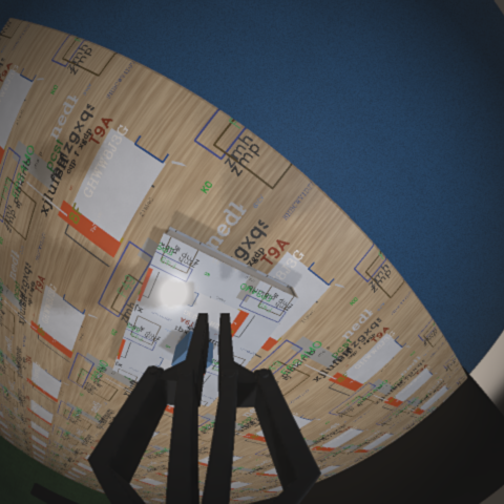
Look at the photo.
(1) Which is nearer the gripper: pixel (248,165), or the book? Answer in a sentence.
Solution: Among pixel (248,165) and the book, the end effector's fingertips are closer to the book.
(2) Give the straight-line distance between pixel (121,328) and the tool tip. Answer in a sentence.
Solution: The gap between the jaw tips and pixel (121,328) is about 0.134 m.
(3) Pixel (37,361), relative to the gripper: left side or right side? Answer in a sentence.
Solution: In this image, pixel (37,361) sits on the gripper's left.
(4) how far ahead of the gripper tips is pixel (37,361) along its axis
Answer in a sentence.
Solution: Moving straight along its axis, the tool tip reaches the level of pixel (37,361) after 0.059 m.
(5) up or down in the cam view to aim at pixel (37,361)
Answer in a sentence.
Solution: The gripper, to aim squarely at pixel (37,361), must move in the image down.
